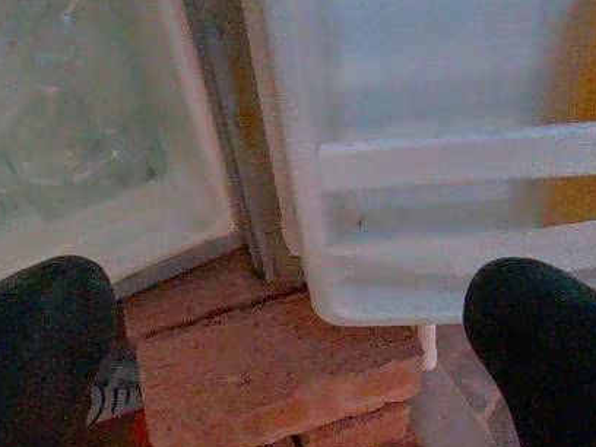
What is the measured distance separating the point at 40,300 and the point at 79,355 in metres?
0.01

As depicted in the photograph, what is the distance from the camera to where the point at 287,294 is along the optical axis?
0.45 meters

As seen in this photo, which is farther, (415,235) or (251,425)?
(251,425)

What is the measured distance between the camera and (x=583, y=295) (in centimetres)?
8.4

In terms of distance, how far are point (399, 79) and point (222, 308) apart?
0.23m

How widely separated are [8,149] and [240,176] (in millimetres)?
195

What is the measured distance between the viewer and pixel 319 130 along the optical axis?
0.25 meters

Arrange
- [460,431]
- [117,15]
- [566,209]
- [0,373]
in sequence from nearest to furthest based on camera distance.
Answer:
[0,373] < [566,209] < [117,15] < [460,431]

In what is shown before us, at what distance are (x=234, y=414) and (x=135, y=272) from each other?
0.417 feet

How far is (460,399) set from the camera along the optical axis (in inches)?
24.20

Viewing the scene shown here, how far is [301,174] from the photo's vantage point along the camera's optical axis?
252 millimetres

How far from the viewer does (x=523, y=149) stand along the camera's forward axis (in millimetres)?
246

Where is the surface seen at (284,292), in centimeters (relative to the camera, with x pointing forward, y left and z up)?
(45.4, 1.1, -5.3)

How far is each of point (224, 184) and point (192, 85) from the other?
8.5 cm

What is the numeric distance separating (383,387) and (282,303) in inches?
3.82

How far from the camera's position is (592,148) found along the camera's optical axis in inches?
9.52

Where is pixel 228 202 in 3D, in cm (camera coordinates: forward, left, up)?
(42.1, 5.0, 1.5)

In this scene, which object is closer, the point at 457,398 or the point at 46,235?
the point at 46,235

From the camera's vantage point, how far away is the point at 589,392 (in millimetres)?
73

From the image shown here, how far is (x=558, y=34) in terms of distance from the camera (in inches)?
11.18

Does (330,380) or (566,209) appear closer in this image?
(566,209)

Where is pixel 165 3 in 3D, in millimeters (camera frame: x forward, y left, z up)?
(310, 69, 114)

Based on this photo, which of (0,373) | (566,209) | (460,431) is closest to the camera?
(0,373)
